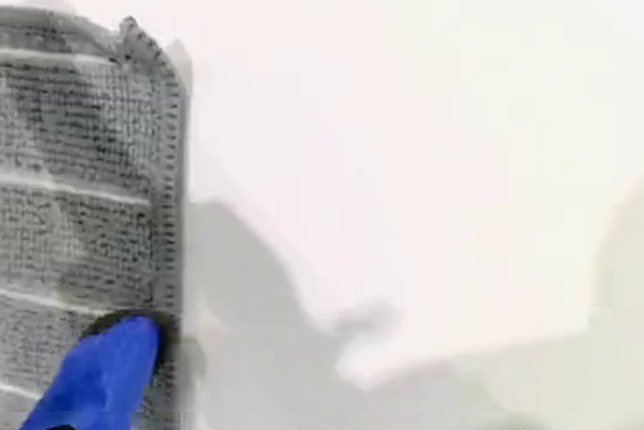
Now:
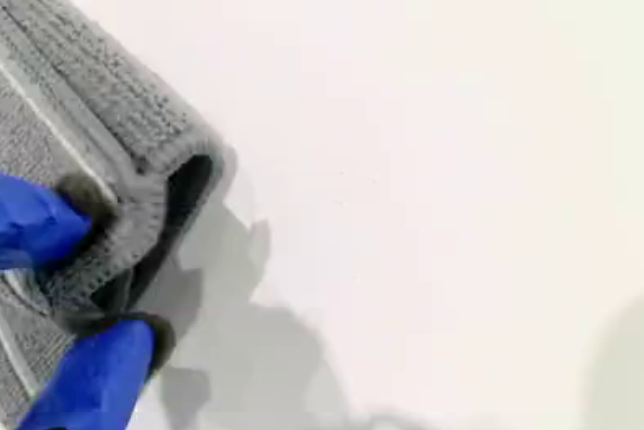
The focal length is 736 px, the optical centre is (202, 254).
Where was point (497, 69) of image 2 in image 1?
out of view
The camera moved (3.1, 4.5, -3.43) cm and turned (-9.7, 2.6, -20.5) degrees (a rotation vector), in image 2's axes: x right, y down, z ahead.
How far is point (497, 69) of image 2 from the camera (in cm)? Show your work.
Same point in image 1: out of view, so can't triangulate
Estimated depth ~ 12.6 cm
